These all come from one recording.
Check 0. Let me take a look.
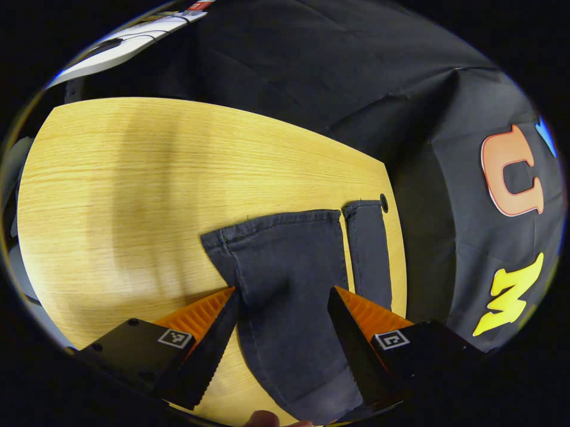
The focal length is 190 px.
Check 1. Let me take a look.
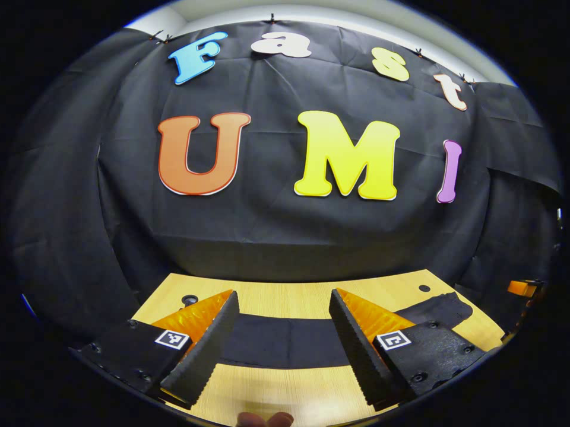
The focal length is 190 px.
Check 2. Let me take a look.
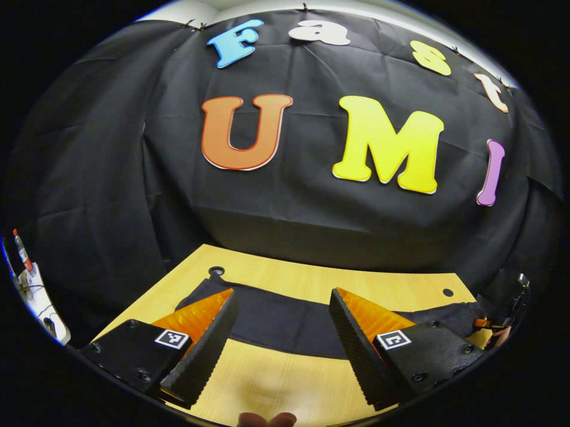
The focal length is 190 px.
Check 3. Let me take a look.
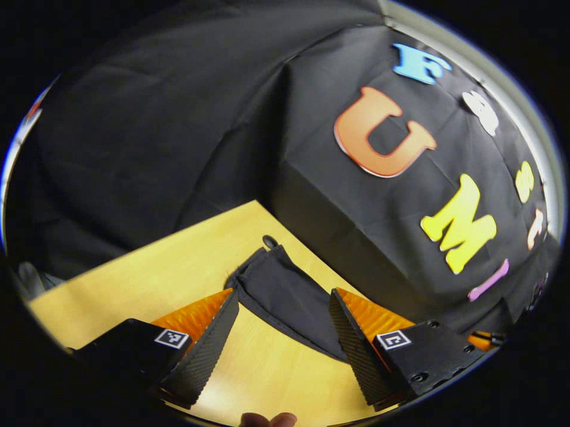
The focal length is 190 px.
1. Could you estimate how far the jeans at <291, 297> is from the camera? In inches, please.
about 14.8 in
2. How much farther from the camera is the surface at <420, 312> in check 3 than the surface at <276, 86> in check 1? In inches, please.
3.0 in
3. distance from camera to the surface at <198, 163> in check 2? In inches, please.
about 24.5 in
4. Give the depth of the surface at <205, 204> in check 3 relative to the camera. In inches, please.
about 28.2 in
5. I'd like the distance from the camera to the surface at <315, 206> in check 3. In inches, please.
about 23.8 in
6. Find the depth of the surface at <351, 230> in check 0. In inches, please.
about 11.2 in
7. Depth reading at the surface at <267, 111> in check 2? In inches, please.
about 20.9 in
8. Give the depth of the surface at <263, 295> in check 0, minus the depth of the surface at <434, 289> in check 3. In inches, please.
-15.0 in
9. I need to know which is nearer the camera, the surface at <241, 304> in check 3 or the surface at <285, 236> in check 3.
the surface at <241, 304> in check 3
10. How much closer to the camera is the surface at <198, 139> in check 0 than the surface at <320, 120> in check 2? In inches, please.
14.2 in
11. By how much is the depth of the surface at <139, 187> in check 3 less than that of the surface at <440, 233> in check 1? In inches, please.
5.8 in
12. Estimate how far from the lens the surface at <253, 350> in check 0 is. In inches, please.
about 5.1 in
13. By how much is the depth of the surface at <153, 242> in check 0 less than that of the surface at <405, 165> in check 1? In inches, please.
18.1 in
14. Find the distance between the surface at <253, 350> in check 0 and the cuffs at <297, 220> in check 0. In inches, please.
about 6.2 in
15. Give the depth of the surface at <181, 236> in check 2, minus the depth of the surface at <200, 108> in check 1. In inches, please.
10.0 in
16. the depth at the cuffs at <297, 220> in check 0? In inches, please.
about 8.0 in
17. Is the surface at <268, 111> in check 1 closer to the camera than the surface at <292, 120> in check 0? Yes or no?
yes
